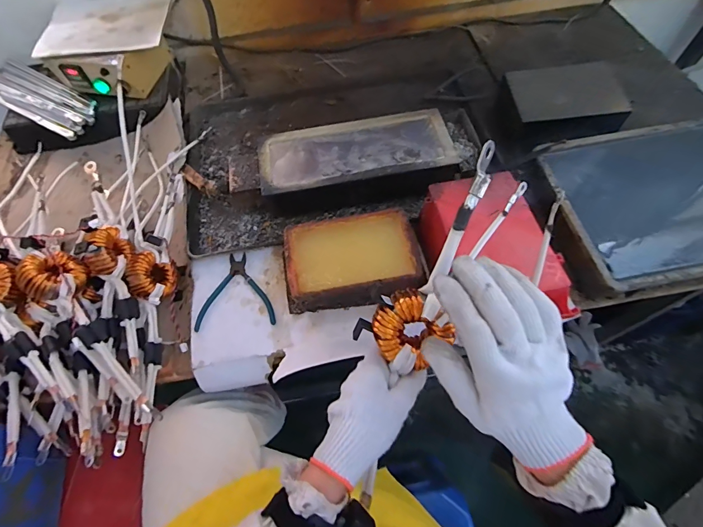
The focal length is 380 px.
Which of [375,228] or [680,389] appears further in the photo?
[680,389]

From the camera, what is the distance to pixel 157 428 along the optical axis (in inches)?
21.70

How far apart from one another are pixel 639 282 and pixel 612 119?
0.343 m

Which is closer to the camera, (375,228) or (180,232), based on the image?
(375,228)

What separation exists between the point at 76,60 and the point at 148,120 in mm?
168

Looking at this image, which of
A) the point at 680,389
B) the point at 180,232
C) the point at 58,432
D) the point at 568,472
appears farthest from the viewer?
the point at 680,389

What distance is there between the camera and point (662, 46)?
122.6cm

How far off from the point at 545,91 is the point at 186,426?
852 mm

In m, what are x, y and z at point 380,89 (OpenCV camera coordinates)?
(0.067, -0.400, 0.862)

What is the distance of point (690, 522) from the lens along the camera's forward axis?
1.040 m

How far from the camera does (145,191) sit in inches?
29.08

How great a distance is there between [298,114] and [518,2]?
70.7cm

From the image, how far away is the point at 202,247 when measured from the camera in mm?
675

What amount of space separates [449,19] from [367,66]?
282mm

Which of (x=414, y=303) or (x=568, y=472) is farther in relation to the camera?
(x=414, y=303)

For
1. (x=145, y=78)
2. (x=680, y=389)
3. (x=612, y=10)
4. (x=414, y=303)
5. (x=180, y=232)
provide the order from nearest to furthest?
(x=414, y=303) < (x=180, y=232) < (x=145, y=78) < (x=612, y=10) < (x=680, y=389)

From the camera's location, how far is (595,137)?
0.693 meters

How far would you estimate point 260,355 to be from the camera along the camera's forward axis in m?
0.582

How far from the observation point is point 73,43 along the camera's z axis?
781 millimetres

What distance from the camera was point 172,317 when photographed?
62.6cm

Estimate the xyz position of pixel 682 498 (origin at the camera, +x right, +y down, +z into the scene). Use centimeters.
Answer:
(94.1, 67.1, 106.9)

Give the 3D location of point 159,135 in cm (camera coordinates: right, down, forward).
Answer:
(-41.7, -27.8, 81.5)

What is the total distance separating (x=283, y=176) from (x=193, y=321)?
11.26 inches
